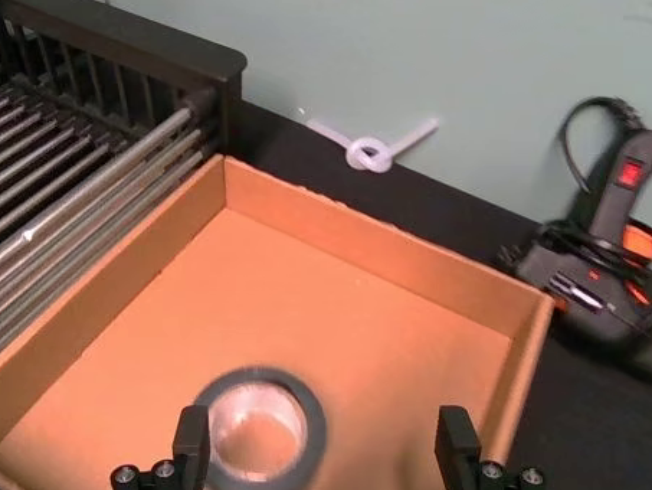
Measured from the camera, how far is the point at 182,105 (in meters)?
0.302

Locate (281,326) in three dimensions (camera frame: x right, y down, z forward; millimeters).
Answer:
(-24, 43, 302)

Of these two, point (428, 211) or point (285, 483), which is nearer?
point (285, 483)

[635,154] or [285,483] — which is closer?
[285,483]

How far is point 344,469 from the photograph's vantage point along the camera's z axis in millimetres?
252

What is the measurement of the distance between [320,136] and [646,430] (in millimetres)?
273

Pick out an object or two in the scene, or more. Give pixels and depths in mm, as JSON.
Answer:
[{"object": "silver tape", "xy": [256, 433], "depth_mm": 259}, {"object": "brown box", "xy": [416, 275], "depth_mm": 314}]

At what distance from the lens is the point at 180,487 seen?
14.9 cm

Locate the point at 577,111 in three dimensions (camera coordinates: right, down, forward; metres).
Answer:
(0.136, -0.072, 0.311)

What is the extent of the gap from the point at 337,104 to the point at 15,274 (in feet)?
0.811

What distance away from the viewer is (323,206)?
31.7cm

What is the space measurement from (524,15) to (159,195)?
0.701 feet

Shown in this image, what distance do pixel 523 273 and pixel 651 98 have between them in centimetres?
10.8

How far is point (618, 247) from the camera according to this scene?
28.0cm

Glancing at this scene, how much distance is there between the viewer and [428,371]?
0.952 ft

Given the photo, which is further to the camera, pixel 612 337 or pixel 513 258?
pixel 513 258

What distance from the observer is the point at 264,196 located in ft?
1.103

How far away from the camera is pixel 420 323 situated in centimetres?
31.1
